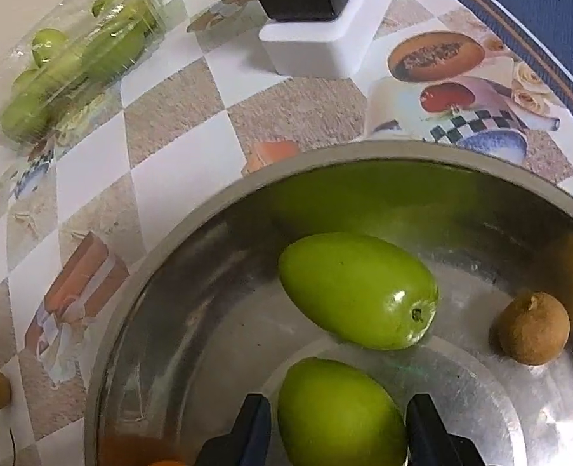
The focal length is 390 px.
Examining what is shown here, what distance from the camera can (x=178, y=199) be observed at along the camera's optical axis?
19.9cm

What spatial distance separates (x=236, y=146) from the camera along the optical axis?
0.653 feet

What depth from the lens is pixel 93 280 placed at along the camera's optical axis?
0.203 meters

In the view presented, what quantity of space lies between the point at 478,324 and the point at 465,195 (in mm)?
48

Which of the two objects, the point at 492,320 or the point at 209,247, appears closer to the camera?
the point at 492,320

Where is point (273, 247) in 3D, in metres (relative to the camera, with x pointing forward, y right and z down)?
(0.159, -0.005, 0.006)

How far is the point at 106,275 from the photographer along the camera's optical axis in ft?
0.658

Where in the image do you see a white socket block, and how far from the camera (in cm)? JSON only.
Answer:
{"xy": [337, 27], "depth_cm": 17.1}

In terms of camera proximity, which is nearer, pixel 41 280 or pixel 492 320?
pixel 492 320

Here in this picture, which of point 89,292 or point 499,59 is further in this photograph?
point 89,292

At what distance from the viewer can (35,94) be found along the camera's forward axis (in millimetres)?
244

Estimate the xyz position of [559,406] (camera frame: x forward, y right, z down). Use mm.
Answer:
(106, 99, 60)

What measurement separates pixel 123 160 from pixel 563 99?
9.77 inches

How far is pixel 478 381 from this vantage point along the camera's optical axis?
12.2 centimetres

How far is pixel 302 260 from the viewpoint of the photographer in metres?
0.133

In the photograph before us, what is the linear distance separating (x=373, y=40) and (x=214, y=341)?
179 mm

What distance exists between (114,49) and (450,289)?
0.878 feet

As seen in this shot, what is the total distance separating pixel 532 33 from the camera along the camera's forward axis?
0.169m
